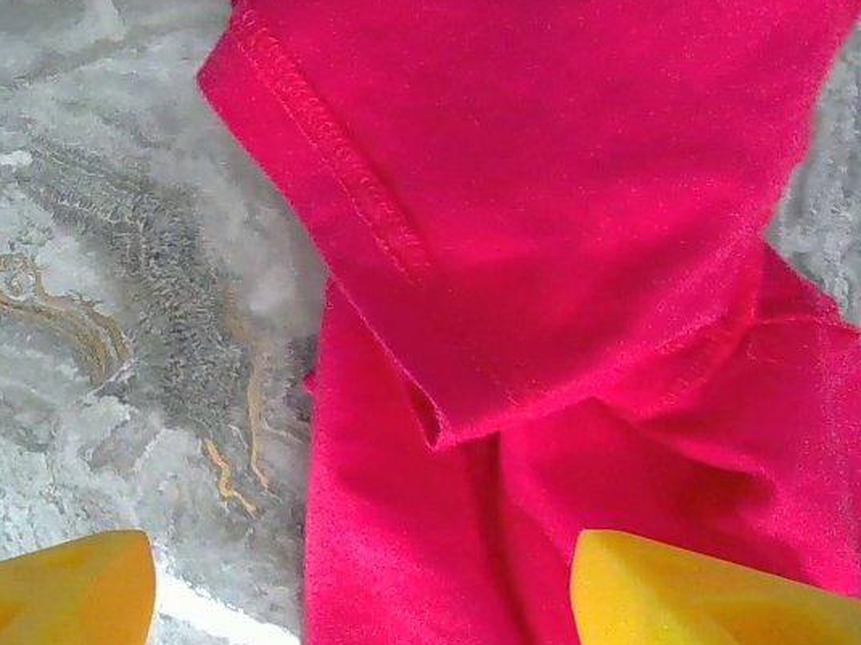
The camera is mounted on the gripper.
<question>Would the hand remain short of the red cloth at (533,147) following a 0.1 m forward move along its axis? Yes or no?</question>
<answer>No</answer>
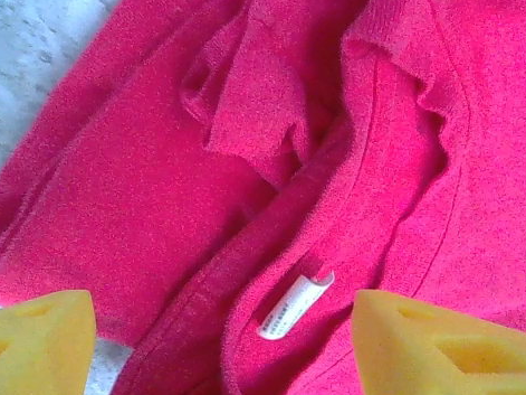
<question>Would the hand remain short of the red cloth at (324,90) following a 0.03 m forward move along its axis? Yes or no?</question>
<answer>Yes</answer>
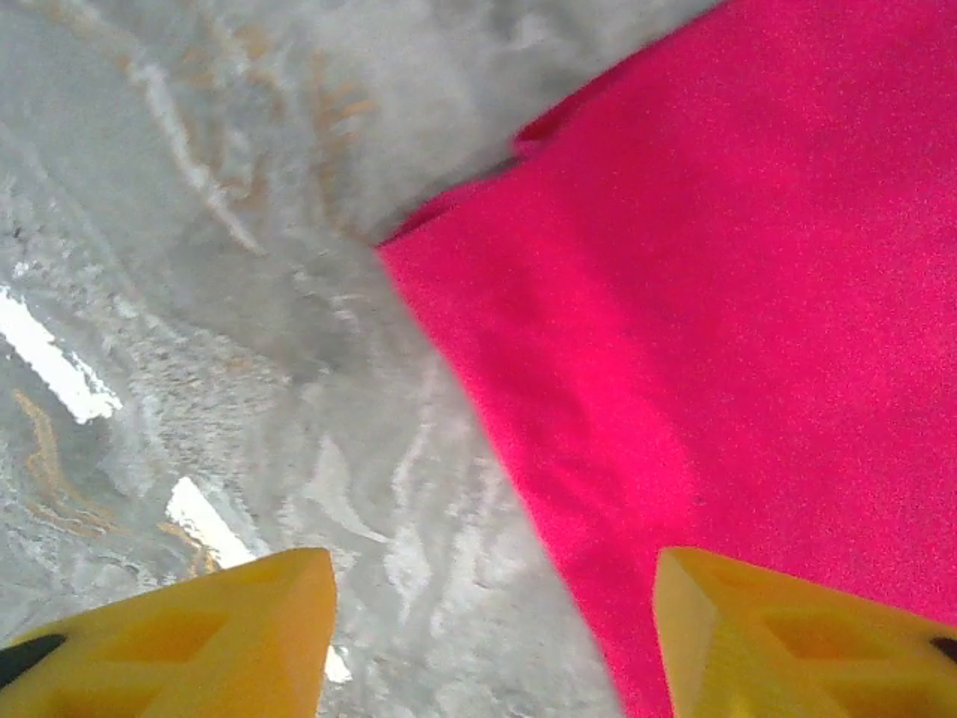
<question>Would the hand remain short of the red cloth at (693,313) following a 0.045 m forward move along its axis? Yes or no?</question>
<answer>Yes</answer>
